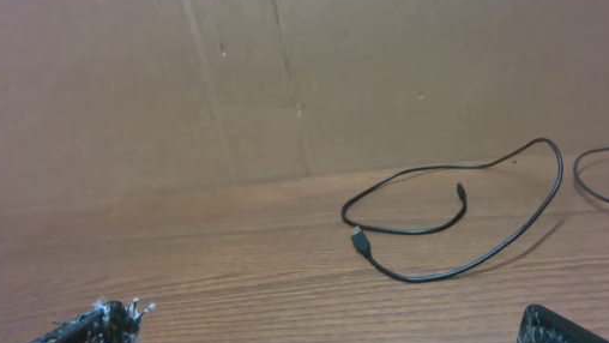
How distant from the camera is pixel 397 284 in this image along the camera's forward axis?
37.2 cm

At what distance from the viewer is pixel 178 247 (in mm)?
539

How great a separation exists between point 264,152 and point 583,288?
49.2 cm

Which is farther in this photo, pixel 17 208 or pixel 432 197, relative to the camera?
pixel 17 208

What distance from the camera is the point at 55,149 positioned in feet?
2.562

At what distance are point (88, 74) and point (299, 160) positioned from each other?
39.3cm

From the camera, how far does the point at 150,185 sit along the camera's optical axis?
76.1 centimetres

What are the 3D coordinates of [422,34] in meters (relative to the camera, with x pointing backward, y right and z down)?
(-0.541, 0.167, -0.193)

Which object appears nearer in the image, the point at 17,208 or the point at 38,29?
the point at 38,29

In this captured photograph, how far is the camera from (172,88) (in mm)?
669

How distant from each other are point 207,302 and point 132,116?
0.428m

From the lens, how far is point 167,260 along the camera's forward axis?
0.512 metres

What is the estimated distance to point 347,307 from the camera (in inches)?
14.20

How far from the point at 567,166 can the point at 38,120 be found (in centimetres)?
90.0

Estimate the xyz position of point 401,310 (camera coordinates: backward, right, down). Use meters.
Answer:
(-0.342, 0.087, 0.125)

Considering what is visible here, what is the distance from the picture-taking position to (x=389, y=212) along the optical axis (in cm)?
50.0

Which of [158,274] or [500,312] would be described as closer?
[500,312]

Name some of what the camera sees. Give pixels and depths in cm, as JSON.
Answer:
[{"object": "cardboard wall", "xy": [312, 62], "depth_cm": 59.5}]
